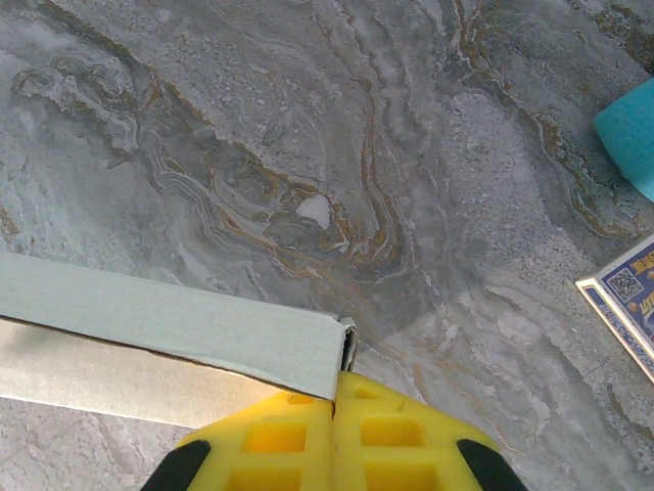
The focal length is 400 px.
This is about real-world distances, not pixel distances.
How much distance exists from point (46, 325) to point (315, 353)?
0.185ft

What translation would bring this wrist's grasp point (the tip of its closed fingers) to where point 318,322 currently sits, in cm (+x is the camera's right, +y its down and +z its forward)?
(-0.4, -1.6, 0.8)

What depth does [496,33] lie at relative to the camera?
265mm

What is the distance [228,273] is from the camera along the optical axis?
9.22 inches

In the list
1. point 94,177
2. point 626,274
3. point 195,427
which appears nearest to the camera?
point 195,427

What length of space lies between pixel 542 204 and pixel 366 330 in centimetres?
13.0

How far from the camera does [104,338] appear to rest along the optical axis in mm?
80

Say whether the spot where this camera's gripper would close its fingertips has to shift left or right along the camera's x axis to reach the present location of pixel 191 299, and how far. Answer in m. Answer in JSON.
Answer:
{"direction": "left", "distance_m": 0.034}

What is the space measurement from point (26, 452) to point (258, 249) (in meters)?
0.17

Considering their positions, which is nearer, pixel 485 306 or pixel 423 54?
pixel 485 306

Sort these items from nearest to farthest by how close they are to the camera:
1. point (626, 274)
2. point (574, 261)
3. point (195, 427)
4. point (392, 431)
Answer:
1. point (392, 431)
2. point (195, 427)
3. point (626, 274)
4. point (574, 261)

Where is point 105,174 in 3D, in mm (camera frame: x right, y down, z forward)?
(-141, -45, 251)

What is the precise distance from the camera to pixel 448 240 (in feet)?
0.77

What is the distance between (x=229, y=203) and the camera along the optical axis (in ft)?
0.80

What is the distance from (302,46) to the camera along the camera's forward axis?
26.7 cm

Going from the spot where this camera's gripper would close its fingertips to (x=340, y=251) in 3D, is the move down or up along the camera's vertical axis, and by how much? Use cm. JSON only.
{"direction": "up", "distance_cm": 3.2}

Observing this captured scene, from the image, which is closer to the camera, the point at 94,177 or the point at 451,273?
the point at 451,273

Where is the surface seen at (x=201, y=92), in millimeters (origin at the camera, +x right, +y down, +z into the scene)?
(-83, -101, 262)

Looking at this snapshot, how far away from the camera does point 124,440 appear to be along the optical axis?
0.22 metres

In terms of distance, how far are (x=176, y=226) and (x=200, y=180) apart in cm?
3.2

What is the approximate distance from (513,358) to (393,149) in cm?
14.0

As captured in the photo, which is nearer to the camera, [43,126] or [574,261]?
[574,261]

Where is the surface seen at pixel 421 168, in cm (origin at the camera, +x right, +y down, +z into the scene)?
(5.7, -4.8, 24.5)

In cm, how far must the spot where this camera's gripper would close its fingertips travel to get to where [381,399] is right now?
1.8

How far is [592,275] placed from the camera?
21.3cm

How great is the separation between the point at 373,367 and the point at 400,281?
50 millimetres

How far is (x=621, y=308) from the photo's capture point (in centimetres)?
20.5
